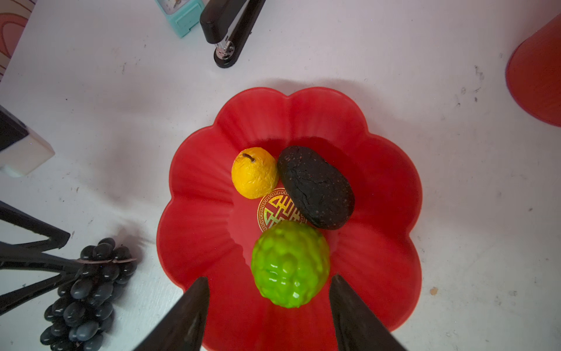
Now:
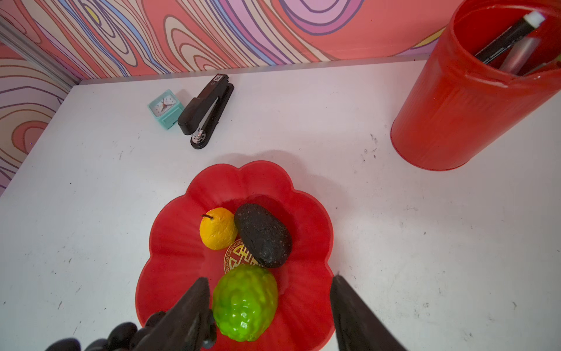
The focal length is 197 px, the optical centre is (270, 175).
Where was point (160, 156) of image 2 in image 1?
[174, 74]
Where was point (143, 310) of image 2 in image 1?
[166, 257]
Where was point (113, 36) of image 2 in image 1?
out of view
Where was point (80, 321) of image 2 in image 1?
hidden
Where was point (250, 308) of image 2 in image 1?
[305, 278]
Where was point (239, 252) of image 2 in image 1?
[277, 203]
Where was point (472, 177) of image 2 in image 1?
out of view
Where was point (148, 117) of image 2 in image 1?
[156, 15]
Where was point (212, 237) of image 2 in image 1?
[250, 184]
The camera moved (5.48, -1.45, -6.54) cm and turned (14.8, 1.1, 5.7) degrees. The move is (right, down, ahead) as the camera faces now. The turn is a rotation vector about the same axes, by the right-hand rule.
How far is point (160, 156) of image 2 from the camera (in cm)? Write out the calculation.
Same point in image 1: (174, 74)
Lens distortion: small, but non-square pixels can throw off triangulation
Estimated depth: about 39.6 cm
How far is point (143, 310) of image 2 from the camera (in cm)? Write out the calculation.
Same point in image 1: (166, 257)
Lens distortion: small, but non-square pixels can throw off triangulation
Estimated depth: about 24.1 cm
